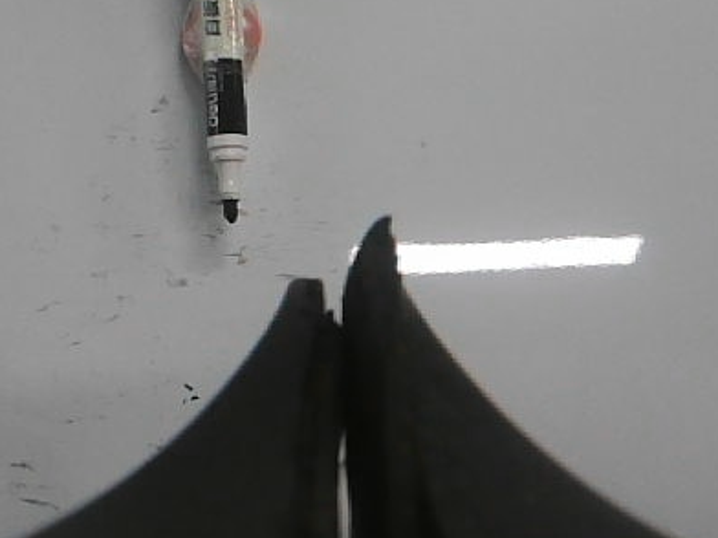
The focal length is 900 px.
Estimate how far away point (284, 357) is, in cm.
9.9
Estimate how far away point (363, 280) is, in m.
0.111
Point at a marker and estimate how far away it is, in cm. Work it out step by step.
Pixel: (222, 43)
Edge pixels: (182, 37), (261, 37)
Size in the image = 261 - 182 = 79 px
Real size ≈ 2.9 cm
Distance = focal length · real size / size in the image = 900 · 2.9 / 79 = 33.0 cm
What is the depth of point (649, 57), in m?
0.359
